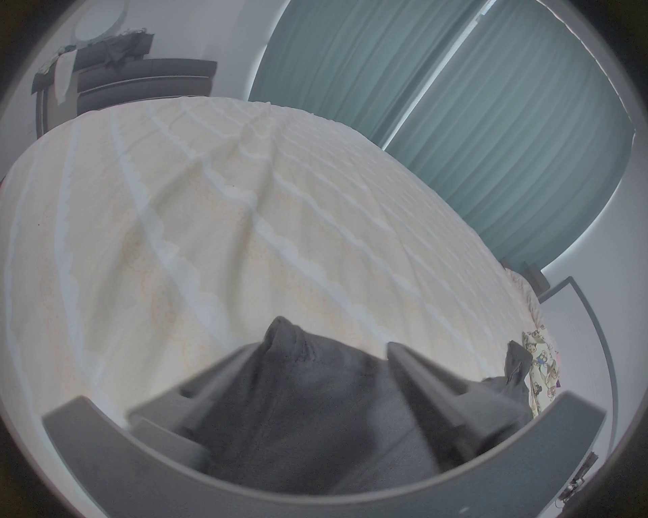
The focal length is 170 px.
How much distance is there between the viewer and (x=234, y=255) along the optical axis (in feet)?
0.36

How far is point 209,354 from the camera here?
7.2cm

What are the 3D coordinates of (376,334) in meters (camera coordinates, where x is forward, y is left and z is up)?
(0.129, -0.041, -0.060)

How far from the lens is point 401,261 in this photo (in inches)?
8.33

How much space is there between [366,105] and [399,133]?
342 mm

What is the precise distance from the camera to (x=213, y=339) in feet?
0.26

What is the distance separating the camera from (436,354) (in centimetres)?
14.4

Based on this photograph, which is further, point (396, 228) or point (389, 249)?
point (396, 228)

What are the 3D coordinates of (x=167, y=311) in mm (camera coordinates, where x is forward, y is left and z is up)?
(72, 82, -28)

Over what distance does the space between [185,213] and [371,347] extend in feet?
0.58

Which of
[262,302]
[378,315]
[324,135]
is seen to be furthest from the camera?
[324,135]

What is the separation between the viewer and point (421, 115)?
932 millimetres

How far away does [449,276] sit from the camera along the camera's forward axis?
0.27 m

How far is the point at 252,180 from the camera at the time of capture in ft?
0.54

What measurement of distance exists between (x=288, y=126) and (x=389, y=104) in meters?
1.17

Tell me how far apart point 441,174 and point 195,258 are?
153.6 cm

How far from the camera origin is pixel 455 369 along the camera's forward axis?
142 mm

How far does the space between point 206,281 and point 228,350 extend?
0.04 meters

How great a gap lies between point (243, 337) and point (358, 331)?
0.263 feet

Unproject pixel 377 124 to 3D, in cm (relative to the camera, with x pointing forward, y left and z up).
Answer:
(111.5, -41.3, 103.7)

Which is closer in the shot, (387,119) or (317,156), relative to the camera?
(317,156)

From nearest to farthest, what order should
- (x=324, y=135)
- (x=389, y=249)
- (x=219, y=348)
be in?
1. (x=219, y=348)
2. (x=389, y=249)
3. (x=324, y=135)

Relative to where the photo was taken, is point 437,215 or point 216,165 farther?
point 437,215
